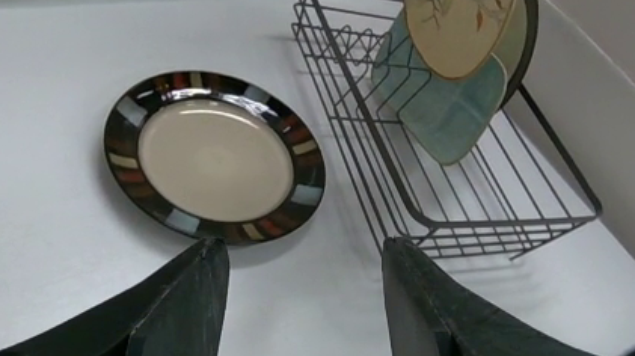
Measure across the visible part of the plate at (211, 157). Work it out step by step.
Real size ~ 21.6 cm
Opposite edges: (105, 138), (325, 176)
Size in the image = sqrt((325 - 105)**2 + (176 - 138)**2) = 223 px
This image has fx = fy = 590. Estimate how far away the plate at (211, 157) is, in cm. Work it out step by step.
Depth = focal length * real size / size in the image = 590 * 21.6 / 223 = 57.1 cm
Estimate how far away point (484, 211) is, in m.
0.71
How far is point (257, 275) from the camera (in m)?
0.53
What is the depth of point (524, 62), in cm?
65.0
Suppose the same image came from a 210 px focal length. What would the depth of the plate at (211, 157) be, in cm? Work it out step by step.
Depth = focal length * real size / size in the image = 210 * 21.6 / 223 = 20.3 cm
